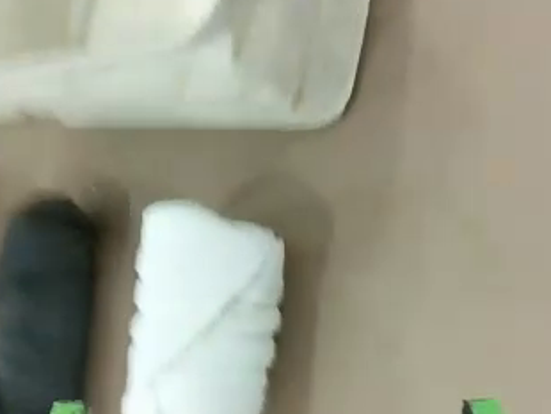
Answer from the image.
Prompt: Say the depth of the white towel at pixel column 196, row 377. Round it.
Response: 34 cm.

Prompt: Give me the depth of the point at column 41, row 345. Round it.
Response: 43 cm.

Prompt: How far away from the viewer does the point at column 523, row 288 sit? Round it.
Response: 32 cm.

Prompt: How much farther from the camera is the point at column 22, row 175 than the point at column 411, row 260? Round it.
Response: 20 cm.

Prompt: What's the depth of the point at column 292, row 253 in this frame? Round it.
Response: 39 cm.

Prompt: How far are the point at column 22, row 175 and the white towel at pixel column 196, row 377 from each other? Round it.
Response: 31 cm.

